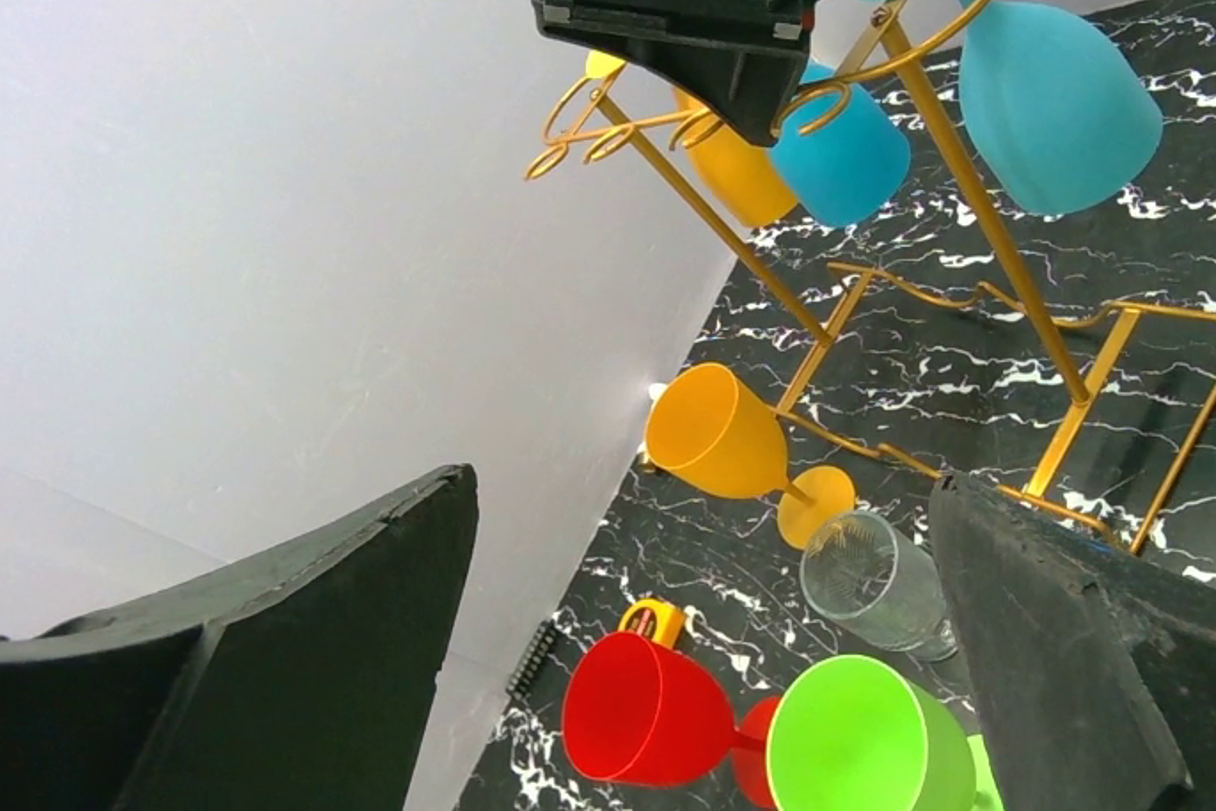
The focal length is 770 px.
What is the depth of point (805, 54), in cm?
27.9
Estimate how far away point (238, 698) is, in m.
0.076
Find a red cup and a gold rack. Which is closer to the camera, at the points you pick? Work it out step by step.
Red cup: pixel (634, 685), depth ≈ 49.3 cm
Gold rack: pixel (874, 38), depth ≈ 32.0 cm
Compare the depths: 32.0 < 49.3
Closer to the camera: gold rack
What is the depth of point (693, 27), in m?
0.271
